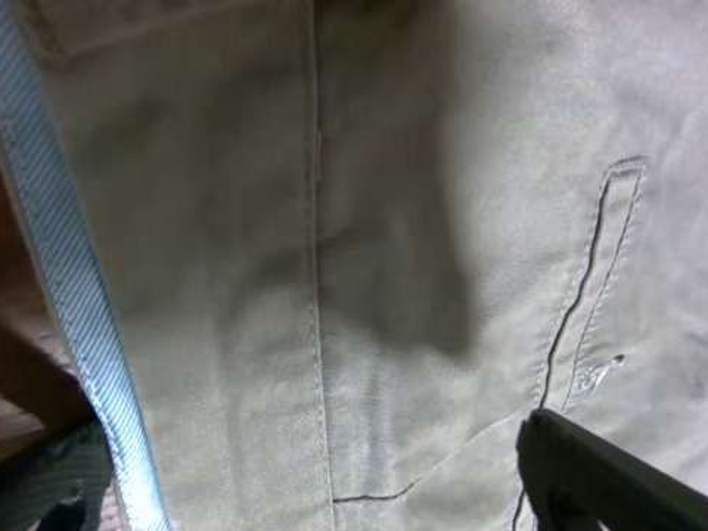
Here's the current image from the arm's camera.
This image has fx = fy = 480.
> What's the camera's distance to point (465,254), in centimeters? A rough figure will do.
Depth: 10 centimeters.
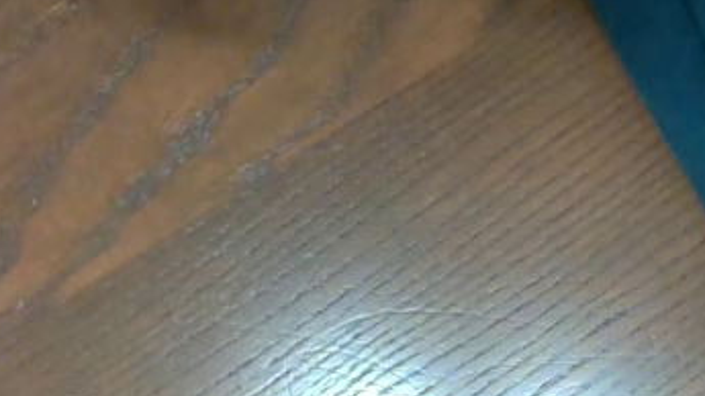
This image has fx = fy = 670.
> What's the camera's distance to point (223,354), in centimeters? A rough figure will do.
Depth: 20 centimeters.
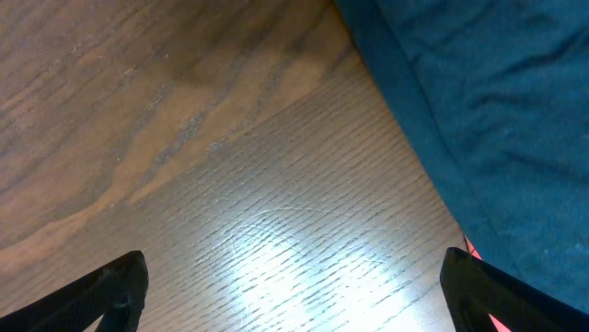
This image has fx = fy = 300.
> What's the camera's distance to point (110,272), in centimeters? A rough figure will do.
Depth: 8 centimeters.
